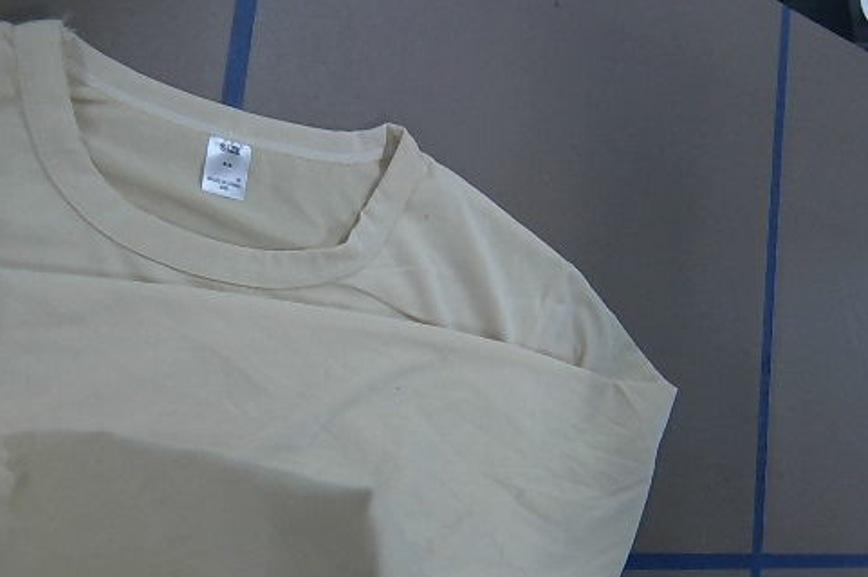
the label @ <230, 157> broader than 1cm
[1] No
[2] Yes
2
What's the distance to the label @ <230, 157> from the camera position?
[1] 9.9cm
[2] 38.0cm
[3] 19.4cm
2
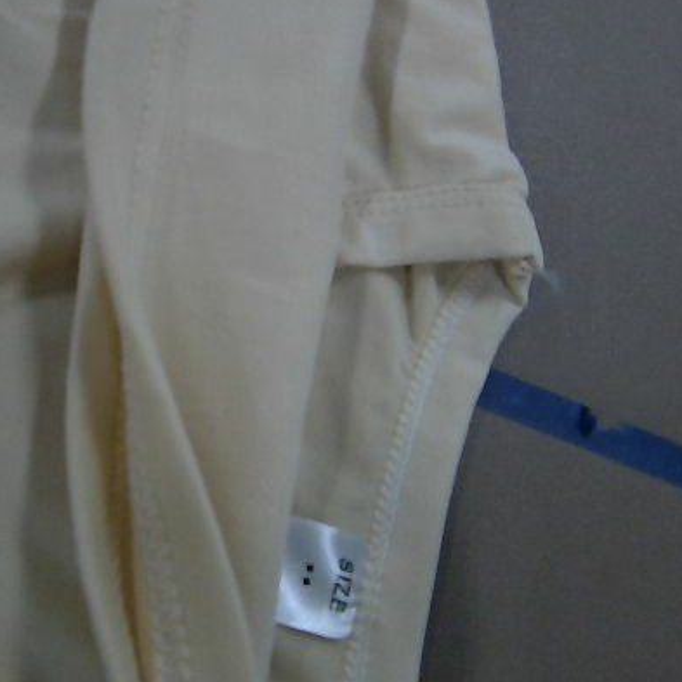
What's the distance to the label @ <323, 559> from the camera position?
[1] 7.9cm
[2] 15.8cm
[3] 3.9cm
2
